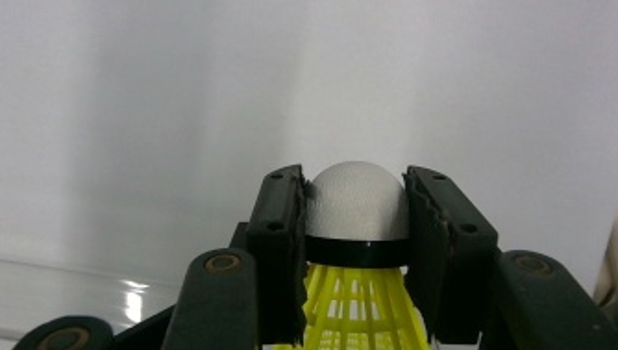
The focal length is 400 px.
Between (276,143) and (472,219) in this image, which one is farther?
(276,143)

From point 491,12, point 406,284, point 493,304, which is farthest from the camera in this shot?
point 491,12

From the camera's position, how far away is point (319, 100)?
223mm

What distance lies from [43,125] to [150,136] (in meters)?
0.059

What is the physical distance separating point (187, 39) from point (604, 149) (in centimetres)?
24.3

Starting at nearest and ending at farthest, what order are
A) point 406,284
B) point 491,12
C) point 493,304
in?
point 493,304, point 406,284, point 491,12

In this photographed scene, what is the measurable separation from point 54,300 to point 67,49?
14.6cm

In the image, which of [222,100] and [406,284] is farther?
[222,100]

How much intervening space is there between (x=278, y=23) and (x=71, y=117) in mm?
126

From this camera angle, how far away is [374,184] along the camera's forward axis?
3.89 inches

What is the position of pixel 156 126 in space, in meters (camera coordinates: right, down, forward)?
(-0.085, -0.027, 0.224)

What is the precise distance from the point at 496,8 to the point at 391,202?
0.571 feet

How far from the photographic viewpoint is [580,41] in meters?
0.219

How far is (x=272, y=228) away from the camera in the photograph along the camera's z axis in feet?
0.254

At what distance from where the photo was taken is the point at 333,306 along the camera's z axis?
92 mm

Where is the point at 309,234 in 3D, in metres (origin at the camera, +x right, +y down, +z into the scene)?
(0.000, 0.014, 0.097)

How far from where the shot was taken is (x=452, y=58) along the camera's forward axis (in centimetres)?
22.1

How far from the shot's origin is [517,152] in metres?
0.228

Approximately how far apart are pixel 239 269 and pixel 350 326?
3.6cm

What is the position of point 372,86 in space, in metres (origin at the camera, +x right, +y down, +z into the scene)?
(0.035, -0.049, 0.222)

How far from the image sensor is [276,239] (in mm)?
74

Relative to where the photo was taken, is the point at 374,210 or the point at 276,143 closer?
the point at 374,210

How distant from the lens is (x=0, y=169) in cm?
22.6
